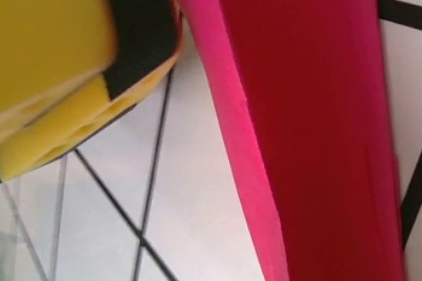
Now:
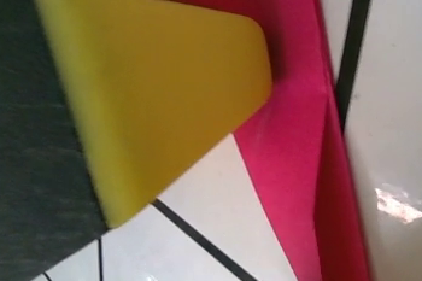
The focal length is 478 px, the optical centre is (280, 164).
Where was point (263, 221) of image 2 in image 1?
out of view
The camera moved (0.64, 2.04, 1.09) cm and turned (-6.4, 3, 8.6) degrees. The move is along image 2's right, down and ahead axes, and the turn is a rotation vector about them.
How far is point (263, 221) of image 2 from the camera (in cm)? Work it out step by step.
In image 1: out of view, so can't triangulate
Depth ≈ 10.9 cm
